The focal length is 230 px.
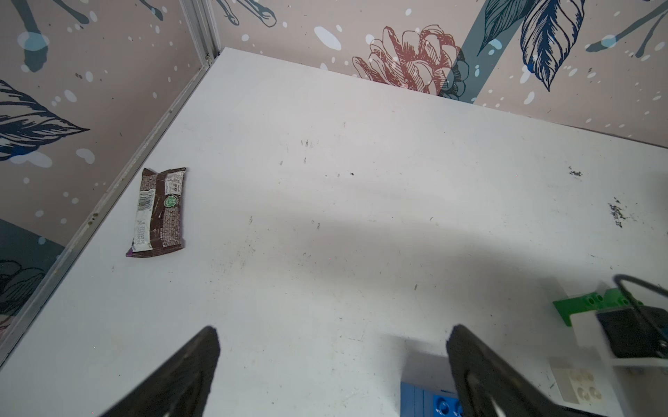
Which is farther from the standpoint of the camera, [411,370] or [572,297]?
[572,297]

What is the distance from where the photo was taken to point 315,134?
0.437m

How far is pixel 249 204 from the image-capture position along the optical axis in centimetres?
35.2

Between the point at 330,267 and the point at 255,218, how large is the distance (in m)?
0.128

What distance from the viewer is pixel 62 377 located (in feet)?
0.778

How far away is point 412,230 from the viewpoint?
365 millimetres

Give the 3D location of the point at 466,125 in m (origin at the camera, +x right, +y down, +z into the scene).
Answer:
(0.288, -0.157, 0.502)

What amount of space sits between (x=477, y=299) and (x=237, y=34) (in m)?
0.669

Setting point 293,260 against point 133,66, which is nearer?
point 293,260

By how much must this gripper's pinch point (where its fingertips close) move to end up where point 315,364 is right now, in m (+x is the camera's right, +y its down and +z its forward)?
(-0.020, 0.122, 0.173)

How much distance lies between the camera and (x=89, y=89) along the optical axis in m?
0.332

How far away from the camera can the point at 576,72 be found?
1.610 ft

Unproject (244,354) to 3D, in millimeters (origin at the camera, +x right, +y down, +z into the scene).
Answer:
(-99, 160, 265)

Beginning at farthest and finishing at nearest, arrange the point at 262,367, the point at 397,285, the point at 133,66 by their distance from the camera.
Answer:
1. the point at 133,66
2. the point at 397,285
3. the point at 262,367

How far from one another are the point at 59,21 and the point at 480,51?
2.234ft

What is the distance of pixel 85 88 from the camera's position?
0.326 m

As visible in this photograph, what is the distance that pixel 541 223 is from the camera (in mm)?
402

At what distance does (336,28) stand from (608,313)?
0.564 metres

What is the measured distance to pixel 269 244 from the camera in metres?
0.327

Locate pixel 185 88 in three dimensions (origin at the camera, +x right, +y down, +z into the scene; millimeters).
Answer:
(-326, -240, 520)

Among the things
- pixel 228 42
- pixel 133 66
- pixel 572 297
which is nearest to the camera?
pixel 572 297

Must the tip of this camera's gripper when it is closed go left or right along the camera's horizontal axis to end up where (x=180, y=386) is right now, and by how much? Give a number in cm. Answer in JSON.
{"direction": "left", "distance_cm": 4.7}

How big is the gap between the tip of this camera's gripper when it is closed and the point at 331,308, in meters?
0.216

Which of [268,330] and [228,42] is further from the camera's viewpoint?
[228,42]

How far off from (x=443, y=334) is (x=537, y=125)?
20.25 inches

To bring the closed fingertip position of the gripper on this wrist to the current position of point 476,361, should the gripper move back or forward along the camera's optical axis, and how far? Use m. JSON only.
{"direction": "back", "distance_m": 0.017}

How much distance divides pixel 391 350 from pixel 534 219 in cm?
33.5
